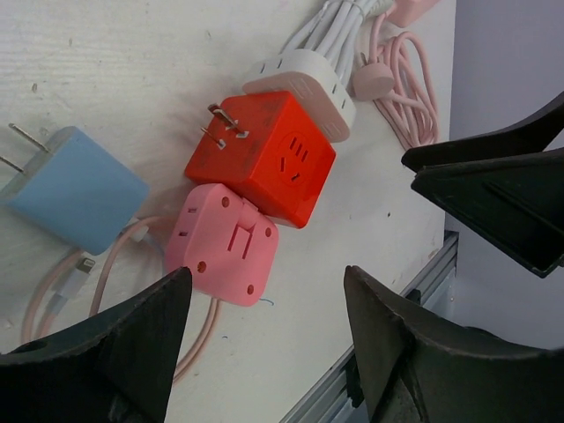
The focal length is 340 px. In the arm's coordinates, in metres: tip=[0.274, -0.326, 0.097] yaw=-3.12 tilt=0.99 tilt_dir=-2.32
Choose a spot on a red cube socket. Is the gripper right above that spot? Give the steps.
Red cube socket: at (269, 159)
Going straight down, the gripper lands at: (214, 251)
Offset right in the picture: about 0.029 m
Offset up in the picture: about 0.045 m
Picture right, in the arm's axes = (cos(yaw), sin(yaw)) = (cos(-3.12), sin(-3.12)) = (-1.000, -0.022)
Picture up, in the arm's axes = (-sin(yaw), cos(yaw)) = (0.022, -1.000)
Move = offset right * picture right + offset up * picture up = 0.029 * (-1.000, -0.022) + 0.045 * (0.022, -1.000) = (-0.028, -0.046) m
New position = tip + move = (0.274, -0.326) + (-0.028, -0.046) = (0.246, -0.372) m
Distance to move = sqrt((-0.028)^2 + (-0.046)^2) = 0.054 m
Lined up (within 0.02 m)? 0.054 >= 0.02, so no
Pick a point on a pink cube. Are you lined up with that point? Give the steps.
Pink cube: at (225, 242)
Going straight down, the gripper lands at: (214, 251)
Offset right in the picture: about 0.008 m
Offset up in the picture: about 0.003 m
Picture right, in the arm's axes = (cos(yaw), sin(yaw)) = (cos(-3.12), sin(-3.12)) = (-1.000, -0.022)
Picture up, in the arm's axes = (-sin(yaw), cos(yaw)) = (0.022, -1.000)
Move = offset right * picture right + offset up * picture up = 0.008 * (-1.000, -0.022) + 0.003 * (0.022, -1.000) = (-0.008, -0.003) m
New position = tip + move = (0.274, -0.326) + (-0.008, -0.003) = (0.266, -0.329) m
Distance to move = sqrt((-0.008)^2 + (-0.003)^2) = 0.009 m
Lined up (within 0.02 m)? 0.009 < 0.02, so yes
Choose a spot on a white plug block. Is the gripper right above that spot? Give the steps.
White plug block: at (304, 79)
Going straight down, the gripper lands at: (214, 251)
Offset right in the picture: about 0.049 m
Offset up in the picture: about 0.087 m
Picture right, in the arm's axes = (cos(yaw), sin(yaw)) = (cos(-3.12), sin(-3.12)) = (-1.000, -0.022)
Picture up, in the arm's axes = (-sin(yaw), cos(yaw)) = (0.022, -1.000)
Move = offset right * picture right + offset up * picture up = 0.049 * (-1.000, -0.022) + 0.087 * (0.022, -1.000) = (-0.047, -0.088) m
New position = tip + move = (0.274, -0.326) + (-0.047, -0.088) = (0.227, -0.414) m
Distance to move = sqrt((-0.047)^2 + (-0.088)^2) = 0.100 m
Lined up (within 0.02 m)? 0.100 >= 0.02, so no
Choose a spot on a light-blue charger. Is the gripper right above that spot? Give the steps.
Light-blue charger: at (75, 189)
Going straight down, the gripper lands at: (214, 251)
Offset right in the picture: about -0.054 m
Offset up in the picture: about 0.034 m
Picture right, in the arm's axes = (cos(yaw), sin(yaw)) = (cos(-3.12), sin(-3.12)) = (-1.000, -0.022)
Picture up, in the arm's axes = (-sin(yaw), cos(yaw)) = (0.022, -1.000)
Move = offset right * picture right + offset up * picture up = -0.054 * (-1.000, -0.022) + 0.034 * (0.022, -1.000) = (0.055, -0.033) m
New position = tip + move = (0.274, -0.326) + (0.055, -0.033) = (0.329, -0.359) m
Distance to move = sqrt(0.055^2 + (-0.033)^2) = 0.064 m
Lined up (within 0.02 m)? 0.064 >= 0.02, so no
